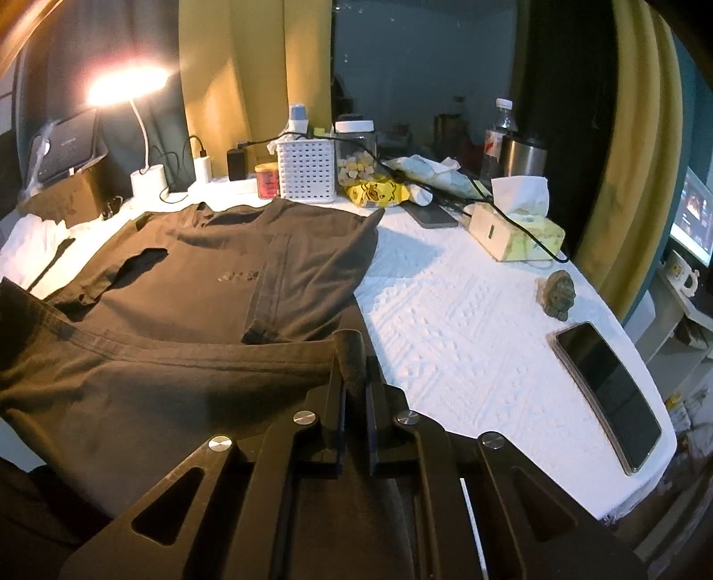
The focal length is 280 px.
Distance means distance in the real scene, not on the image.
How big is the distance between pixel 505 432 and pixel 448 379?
0.201ft

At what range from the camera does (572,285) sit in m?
0.23

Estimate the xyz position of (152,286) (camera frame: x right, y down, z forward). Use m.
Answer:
(-0.240, -0.006, 0.263)

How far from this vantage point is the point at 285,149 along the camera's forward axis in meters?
0.40

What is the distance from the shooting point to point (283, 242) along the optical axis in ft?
1.05

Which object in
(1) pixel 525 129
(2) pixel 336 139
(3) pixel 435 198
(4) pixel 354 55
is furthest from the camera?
(1) pixel 525 129

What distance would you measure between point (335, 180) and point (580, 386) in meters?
0.46

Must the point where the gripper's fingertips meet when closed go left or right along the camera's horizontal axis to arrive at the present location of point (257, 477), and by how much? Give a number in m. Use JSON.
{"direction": "left", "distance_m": 0.023}

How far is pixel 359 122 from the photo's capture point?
387mm

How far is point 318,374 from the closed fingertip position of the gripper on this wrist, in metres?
0.02

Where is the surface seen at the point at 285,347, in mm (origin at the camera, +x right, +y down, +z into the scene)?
(-37, 30, 142)

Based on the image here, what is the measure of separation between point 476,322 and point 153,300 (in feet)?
1.10

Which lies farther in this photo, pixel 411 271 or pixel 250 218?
pixel 250 218

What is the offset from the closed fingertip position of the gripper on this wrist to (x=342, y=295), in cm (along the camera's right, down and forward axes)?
(-1.1, -3.3, 12.0)

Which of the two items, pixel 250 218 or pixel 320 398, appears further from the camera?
pixel 250 218

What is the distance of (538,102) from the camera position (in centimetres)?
56.1

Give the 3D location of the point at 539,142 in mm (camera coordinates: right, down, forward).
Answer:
(303, -242, 323)

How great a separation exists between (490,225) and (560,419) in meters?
0.26

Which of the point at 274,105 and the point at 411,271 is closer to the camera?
the point at 411,271

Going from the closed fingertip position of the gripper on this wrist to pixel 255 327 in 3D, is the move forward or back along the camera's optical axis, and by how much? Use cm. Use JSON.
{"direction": "forward", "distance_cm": 8.4}

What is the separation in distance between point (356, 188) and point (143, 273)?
350mm

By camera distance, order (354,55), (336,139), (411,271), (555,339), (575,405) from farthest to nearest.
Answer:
(354,55)
(336,139)
(411,271)
(555,339)
(575,405)

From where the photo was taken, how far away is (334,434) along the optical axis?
68mm

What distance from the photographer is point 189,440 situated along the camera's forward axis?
0.14 m

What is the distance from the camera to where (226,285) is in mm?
269

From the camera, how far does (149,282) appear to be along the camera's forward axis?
268 mm

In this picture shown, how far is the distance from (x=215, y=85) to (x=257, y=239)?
0.37 meters
